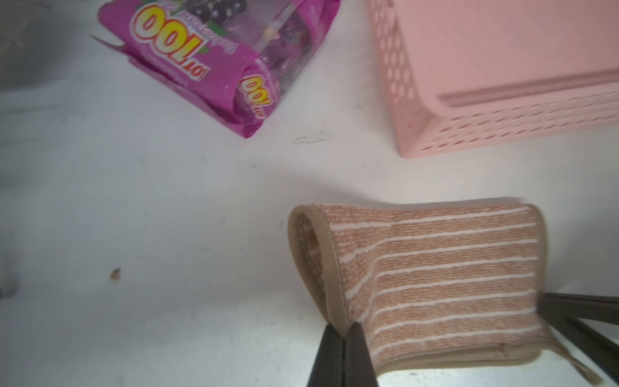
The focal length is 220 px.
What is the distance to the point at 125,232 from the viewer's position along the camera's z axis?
0.633 ft

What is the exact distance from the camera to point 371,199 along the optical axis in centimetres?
20.2

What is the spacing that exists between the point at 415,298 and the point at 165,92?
29.8 cm

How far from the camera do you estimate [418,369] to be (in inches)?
6.82

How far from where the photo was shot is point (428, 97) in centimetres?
14.0

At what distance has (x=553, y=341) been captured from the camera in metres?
0.176

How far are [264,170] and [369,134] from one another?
10.8cm

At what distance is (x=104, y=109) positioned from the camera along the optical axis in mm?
215

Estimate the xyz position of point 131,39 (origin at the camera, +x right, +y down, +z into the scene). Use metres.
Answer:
(-0.158, -0.126, 0.181)

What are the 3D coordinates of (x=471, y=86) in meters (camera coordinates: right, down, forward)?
(0.158, -0.111, 0.225)

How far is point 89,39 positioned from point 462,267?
16.69 inches

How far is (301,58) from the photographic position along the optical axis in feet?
0.663

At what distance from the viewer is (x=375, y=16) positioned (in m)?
0.224

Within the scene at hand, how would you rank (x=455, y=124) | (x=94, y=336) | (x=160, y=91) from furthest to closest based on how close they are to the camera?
(x=160, y=91) > (x=94, y=336) > (x=455, y=124)

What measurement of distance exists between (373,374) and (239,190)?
17.4 centimetres

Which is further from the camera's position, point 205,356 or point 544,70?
point 544,70

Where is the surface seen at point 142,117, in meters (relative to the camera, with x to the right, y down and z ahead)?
(-0.175, -0.076, 0.214)

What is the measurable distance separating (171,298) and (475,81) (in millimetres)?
351

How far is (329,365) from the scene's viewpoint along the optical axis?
0.219 ft

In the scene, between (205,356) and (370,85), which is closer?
(205,356)

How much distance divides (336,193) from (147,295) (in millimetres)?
183

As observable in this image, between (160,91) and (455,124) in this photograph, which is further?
(160,91)

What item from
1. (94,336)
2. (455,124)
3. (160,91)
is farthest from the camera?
(160,91)
